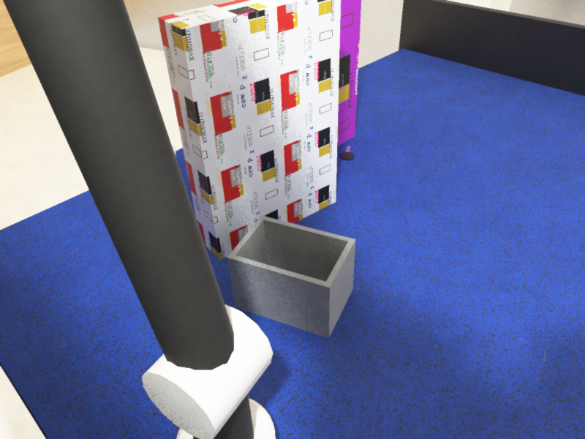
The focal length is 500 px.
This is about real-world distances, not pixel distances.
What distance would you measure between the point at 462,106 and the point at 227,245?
59.5cm

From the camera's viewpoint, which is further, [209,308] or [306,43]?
[306,43]

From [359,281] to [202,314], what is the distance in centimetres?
33.0

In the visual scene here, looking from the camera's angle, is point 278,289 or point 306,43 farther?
point 306,43

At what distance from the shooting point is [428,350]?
1.715 feet

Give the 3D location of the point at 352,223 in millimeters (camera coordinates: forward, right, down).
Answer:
(696, 84, 6)

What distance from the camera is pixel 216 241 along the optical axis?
0.63 m

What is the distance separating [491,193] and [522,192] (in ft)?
0.15

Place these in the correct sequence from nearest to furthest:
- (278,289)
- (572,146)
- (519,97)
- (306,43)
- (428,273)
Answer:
(278,289) → (306,43) → (428,273) → (572,146) → (519,97)

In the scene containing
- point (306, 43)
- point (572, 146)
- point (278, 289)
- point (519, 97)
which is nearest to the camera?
point (278, 289)

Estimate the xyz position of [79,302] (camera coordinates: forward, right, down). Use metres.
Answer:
(0.594, -0.255, 0.099)

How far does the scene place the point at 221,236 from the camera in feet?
2.05

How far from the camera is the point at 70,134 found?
0.24 metres

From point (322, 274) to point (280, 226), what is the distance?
0.256 ft

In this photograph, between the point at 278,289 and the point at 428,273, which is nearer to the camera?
the point at 278,289

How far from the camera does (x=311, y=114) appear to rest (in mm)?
621

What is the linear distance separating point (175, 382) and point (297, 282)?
0.693 feet

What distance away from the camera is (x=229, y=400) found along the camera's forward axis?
0.33m

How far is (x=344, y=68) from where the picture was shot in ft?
2.60

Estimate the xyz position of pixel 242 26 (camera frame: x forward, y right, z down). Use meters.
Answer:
(0.503, -0.051, -0.195)

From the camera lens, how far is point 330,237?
1.818ft

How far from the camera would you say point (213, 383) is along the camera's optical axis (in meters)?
0.33

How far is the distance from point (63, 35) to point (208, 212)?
1.317 feet
